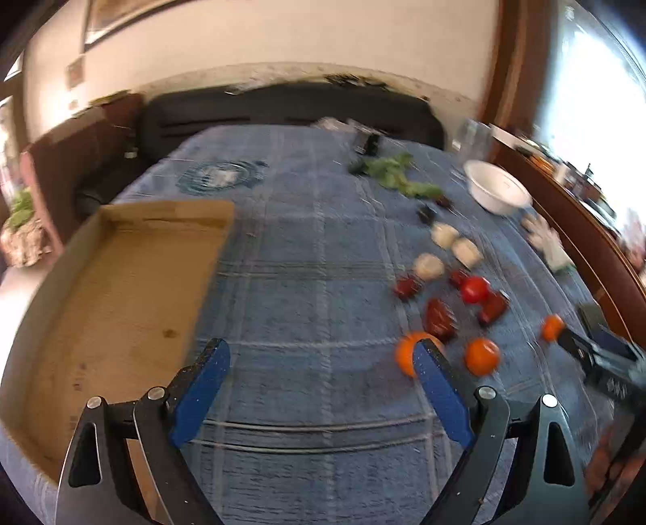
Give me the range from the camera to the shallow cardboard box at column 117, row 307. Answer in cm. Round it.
17 centimeters.
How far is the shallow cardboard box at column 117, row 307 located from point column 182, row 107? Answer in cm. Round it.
146 centimeters.
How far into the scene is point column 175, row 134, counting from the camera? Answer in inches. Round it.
44 inches.
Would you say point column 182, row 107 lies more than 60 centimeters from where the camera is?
Yes.
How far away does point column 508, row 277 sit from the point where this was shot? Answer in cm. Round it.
26 centimeters.
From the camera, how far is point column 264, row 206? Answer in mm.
307 millimeters.
